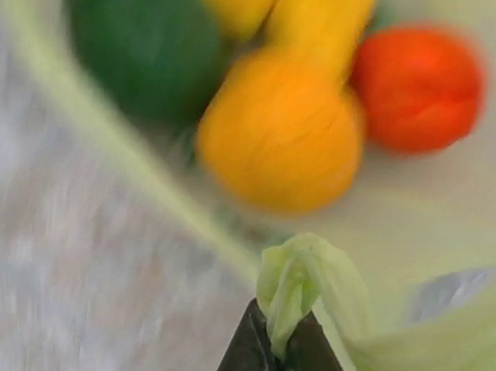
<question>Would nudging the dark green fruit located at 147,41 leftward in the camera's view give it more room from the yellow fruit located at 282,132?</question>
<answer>yes</answer>
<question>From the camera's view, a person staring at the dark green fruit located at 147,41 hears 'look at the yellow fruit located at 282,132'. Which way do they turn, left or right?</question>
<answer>right</answer>
